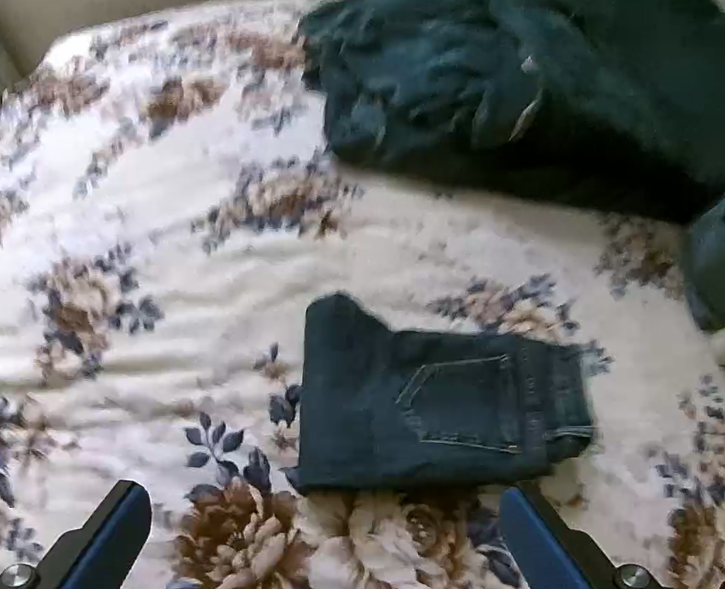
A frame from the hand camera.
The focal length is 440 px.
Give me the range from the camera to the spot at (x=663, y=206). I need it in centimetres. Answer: 67.7 cm.
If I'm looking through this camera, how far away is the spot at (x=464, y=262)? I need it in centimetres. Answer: 59.8 cm.
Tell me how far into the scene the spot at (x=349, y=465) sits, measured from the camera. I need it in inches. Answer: 15.4 in.
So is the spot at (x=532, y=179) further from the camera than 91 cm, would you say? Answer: No.
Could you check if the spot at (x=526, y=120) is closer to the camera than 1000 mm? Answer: Yes.
